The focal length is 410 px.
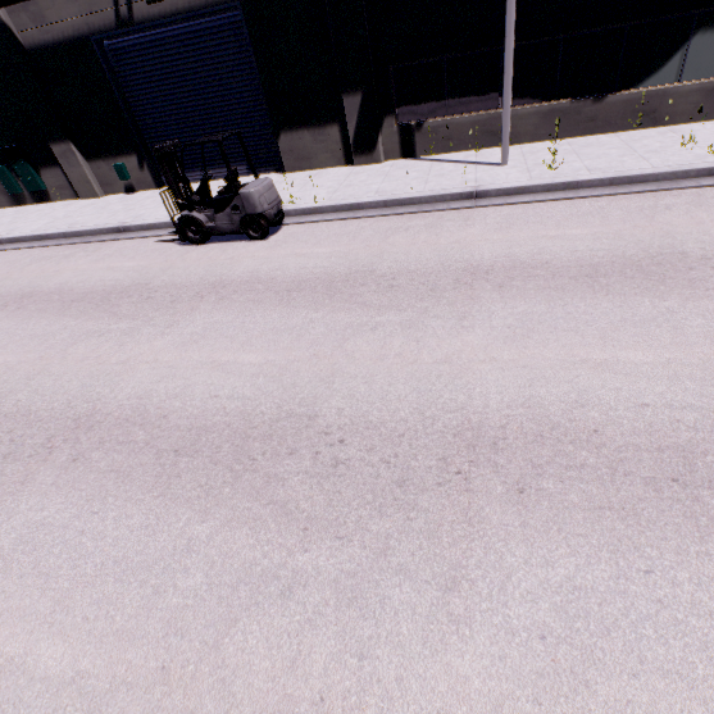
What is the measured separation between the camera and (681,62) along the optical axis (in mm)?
10321

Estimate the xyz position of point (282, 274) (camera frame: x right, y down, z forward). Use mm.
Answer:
(-1457, -1622, 8249)

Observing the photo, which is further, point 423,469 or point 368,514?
point 423,469

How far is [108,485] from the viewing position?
4575 mm

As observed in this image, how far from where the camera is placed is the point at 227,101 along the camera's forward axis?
13553 millimetres

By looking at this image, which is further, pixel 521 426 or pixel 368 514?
pixel 521 426

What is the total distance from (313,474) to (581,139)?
40.7ft

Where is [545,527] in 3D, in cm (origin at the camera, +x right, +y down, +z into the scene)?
(156, 141, 329)

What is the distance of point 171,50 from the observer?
42.7 feet

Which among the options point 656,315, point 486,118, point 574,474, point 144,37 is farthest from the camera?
point 144,37

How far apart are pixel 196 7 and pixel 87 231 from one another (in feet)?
23.2

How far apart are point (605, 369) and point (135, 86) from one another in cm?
1639

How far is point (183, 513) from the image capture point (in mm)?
4084

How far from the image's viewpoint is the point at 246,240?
10268 mm

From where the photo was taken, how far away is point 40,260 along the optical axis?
11.8 m

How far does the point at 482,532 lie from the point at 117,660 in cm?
298

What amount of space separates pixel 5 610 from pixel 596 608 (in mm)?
4805

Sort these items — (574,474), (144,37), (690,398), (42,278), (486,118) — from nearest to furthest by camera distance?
(574,474) < (690,398) < (42,278) < (486,118) < (144,37)

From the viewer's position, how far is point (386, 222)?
31.5 ft

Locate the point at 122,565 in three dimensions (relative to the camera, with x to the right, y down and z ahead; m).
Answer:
(-2.11, 1.89, 3.75)

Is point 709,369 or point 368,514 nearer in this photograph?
point 368,514

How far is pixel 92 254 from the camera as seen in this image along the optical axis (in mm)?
11489

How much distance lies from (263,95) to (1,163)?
1139cm
